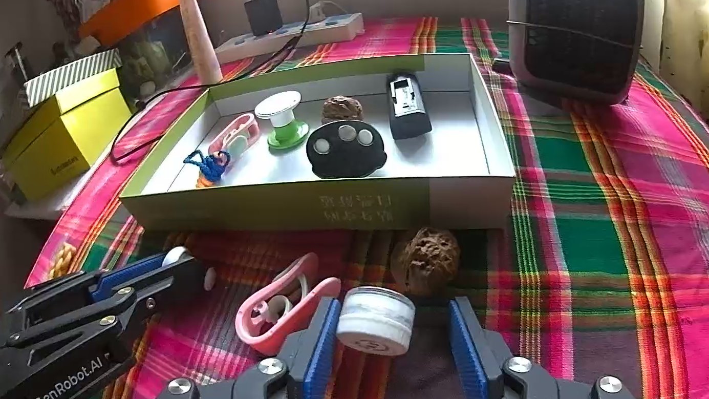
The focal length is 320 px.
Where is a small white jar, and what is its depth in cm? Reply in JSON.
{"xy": [374, 326], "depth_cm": 10.2}
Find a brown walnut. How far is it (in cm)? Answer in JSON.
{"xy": [426, 259], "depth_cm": 12.1}
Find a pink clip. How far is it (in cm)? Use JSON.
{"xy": [280, 308], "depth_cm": 12.5}
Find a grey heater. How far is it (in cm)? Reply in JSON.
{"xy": [577, 26], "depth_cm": 17.6}
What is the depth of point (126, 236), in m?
0.18
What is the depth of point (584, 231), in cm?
14.5
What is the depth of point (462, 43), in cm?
33.8
